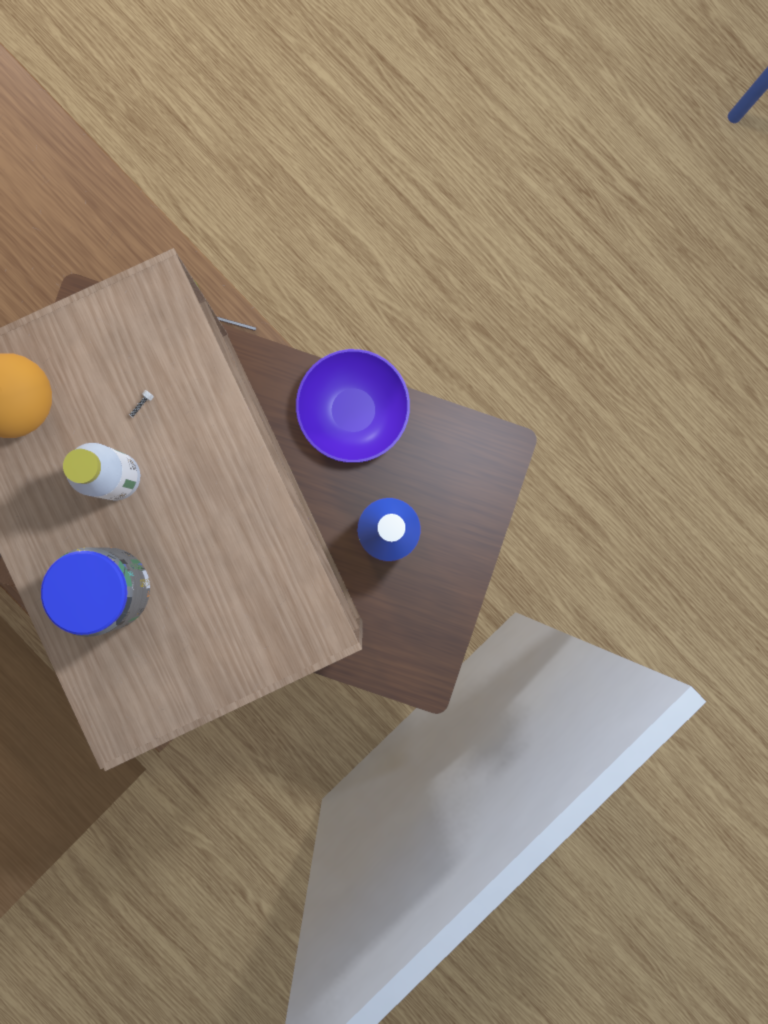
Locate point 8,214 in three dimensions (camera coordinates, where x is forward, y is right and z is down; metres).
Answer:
(1.538, -0.518, -0.410)

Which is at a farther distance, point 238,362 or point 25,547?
point 238,362

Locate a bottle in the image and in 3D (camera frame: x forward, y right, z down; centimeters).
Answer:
[389,529], at (123.1, 0.6, 1.9)

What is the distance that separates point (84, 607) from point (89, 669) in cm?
12.9

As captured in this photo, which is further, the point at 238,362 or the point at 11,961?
the point at 11,961

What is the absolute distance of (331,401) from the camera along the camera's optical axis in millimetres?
1532

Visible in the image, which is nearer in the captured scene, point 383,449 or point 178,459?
point 178,459

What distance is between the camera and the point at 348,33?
7.441 feet

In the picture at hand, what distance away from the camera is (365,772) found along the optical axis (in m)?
2.071

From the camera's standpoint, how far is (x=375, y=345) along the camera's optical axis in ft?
7.377

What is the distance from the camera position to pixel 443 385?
7.377ft

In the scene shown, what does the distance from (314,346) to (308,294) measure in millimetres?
106

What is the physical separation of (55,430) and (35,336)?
0.096 metres

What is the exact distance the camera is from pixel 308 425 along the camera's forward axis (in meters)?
1.505

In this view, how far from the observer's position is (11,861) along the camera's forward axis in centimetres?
145.5

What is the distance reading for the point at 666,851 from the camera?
2.226 m

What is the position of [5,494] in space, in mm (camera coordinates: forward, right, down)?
(1102, -374, -17)

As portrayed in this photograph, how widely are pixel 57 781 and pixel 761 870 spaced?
4.529 ft
